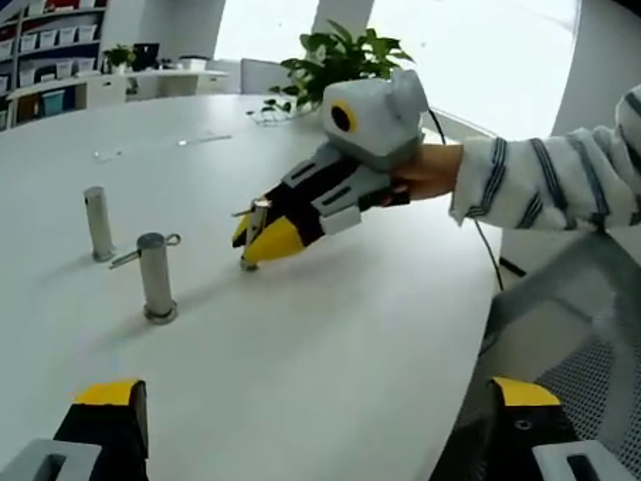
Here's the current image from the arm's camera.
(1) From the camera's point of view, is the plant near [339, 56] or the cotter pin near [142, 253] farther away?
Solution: plant
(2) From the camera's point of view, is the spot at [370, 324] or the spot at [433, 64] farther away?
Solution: spot at [433, 64]
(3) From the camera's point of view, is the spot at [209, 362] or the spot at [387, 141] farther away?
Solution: spot at [387, 141]
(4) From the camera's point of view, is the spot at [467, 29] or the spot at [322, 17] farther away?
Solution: spot at [322, 17]
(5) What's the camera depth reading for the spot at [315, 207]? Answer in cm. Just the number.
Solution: 23.8
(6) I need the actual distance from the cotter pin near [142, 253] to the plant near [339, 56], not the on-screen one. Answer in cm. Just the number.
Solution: 89.9
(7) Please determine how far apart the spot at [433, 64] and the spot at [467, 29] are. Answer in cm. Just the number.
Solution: 47.0
